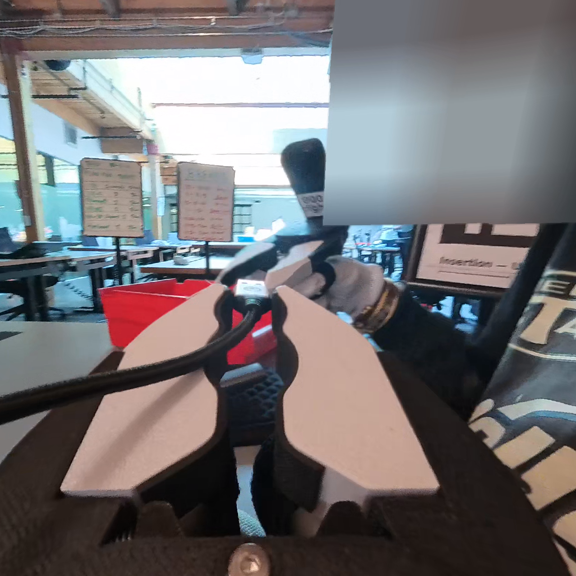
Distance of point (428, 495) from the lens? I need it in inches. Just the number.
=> 2.4
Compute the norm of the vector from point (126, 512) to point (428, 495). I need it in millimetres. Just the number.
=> 51
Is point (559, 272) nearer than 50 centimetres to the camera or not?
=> Yes.
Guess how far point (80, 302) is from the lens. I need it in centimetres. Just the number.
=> 448.5
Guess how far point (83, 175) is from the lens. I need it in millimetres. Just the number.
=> 1482
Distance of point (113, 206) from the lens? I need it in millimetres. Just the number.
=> 1528
